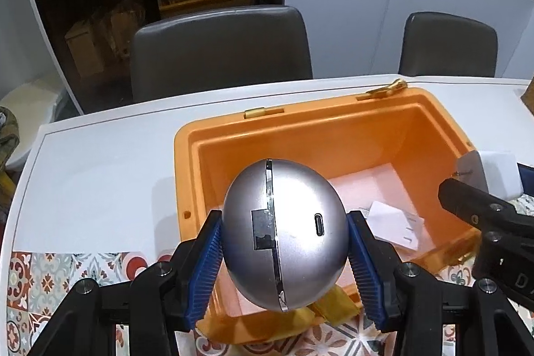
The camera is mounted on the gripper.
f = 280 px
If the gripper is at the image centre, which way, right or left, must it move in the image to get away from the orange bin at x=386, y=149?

left

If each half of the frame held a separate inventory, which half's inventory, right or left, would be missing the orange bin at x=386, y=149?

left

